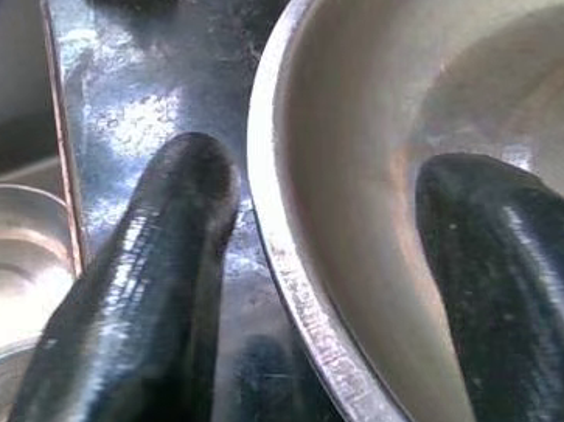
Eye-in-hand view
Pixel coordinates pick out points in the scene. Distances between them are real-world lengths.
Q1. Tell me how far it is between pixel [375, 8] and pixel [215, 273].
A1. 3.8 inches

Q2. What is the depth value of pixel [462, 39]?
A2. 6.4 inches

Q3. Measure how much further back pixel [463, 104] is relative to pixel [299, 20].
A3. 1.1 inches

Q4. What's the camera's distance to pixel [442, 270]?
A4. 3.6 inches

Q5. How far into the scene is pixel [488, 24], counting from the camera?
A5. 6.5 inches

Q6. Pixel [215, 273]: more than 1.5 inches from the lens or not? Yes or no?
A6. Yes

Q7. Please report the distance between the lens and pixel [375, 8].
A7. 5.8 inches

